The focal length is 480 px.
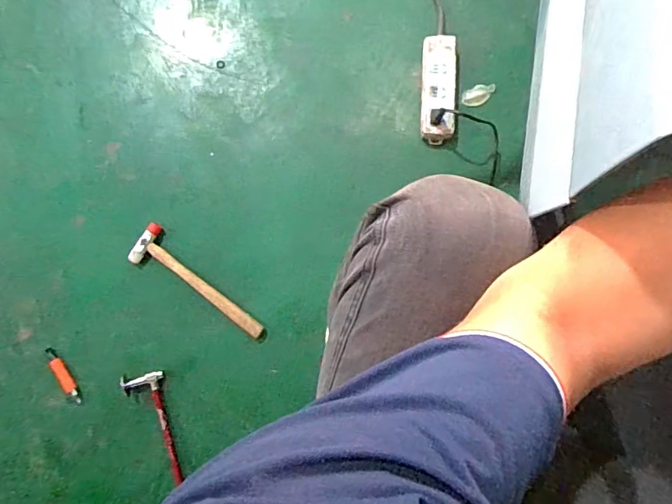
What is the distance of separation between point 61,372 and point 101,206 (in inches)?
11.37

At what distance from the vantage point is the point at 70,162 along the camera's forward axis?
810 millimetres

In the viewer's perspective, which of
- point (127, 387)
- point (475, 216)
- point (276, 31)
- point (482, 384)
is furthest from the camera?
point (276, 31)

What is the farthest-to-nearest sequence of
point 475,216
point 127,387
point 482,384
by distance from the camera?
point 127,387, point 475,216, point 482,384

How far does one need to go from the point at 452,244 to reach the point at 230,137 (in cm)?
59.4

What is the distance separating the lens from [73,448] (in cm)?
80.6

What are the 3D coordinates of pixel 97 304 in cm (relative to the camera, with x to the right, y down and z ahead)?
(-43.0, 9.4, 84.3)

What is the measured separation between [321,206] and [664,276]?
2.009 feet

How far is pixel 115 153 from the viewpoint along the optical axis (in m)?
0.817

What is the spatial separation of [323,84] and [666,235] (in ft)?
2.212

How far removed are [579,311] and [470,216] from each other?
0.097m

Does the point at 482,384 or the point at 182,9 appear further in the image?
the point at 182,9

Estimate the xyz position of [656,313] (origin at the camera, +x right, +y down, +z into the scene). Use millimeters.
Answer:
(183, 35, 286)

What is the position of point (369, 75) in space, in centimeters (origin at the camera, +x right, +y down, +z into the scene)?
(5.9, -30.8, 83.4)

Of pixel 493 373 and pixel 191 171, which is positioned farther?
pixel 191 171

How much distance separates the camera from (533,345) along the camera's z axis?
28.1cm

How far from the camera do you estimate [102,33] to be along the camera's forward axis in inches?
32.88

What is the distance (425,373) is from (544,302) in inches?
3.79

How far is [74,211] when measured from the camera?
2.775ft

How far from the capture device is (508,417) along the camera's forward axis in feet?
0.795

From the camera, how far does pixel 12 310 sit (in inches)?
33.74

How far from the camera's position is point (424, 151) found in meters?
0.819

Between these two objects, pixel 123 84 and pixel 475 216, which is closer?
pixel 475 216
